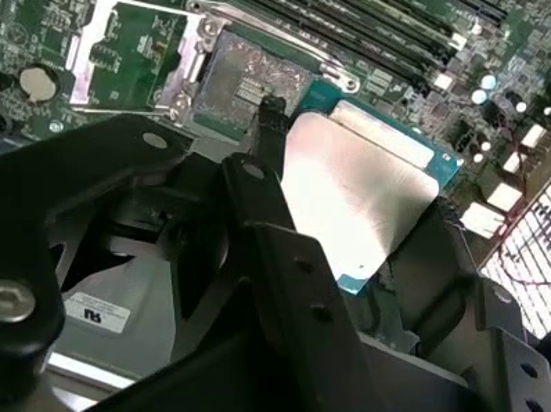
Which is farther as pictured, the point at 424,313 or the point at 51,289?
the point at 424,313

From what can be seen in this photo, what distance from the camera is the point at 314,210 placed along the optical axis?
148 mm

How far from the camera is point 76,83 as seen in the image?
0.885ft

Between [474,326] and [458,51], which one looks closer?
[474,326]

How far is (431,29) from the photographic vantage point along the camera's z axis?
0.28 m

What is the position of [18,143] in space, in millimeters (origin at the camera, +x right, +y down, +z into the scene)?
(-155, -38, 340)

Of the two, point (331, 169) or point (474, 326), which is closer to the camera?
point (474, 326)

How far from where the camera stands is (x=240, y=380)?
0.233ft

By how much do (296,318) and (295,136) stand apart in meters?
0.07

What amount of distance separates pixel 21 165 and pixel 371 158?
8.3 centimetres

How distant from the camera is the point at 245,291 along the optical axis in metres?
0.09

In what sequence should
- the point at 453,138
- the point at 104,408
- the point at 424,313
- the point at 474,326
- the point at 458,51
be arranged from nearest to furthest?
the point at 104,408, the point at 474,326, the point at 424,313, the point at 458,51, the point at 453,138

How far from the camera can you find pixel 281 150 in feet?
0.41

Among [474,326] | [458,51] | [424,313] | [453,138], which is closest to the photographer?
[474,326]

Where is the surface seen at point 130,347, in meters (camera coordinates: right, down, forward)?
(-0.066, 0.065, 0.255)

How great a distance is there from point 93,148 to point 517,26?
26.2 cm

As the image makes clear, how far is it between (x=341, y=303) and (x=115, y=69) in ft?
0.90

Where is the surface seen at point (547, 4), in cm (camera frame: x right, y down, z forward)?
(14.2, -10.5, 27.8)

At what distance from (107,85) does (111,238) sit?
0.24 meters

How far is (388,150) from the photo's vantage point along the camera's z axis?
0.14 m

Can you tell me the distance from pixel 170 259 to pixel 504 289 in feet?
0.24

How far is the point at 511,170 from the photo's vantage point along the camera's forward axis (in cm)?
30.9

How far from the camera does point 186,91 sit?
0.32 m
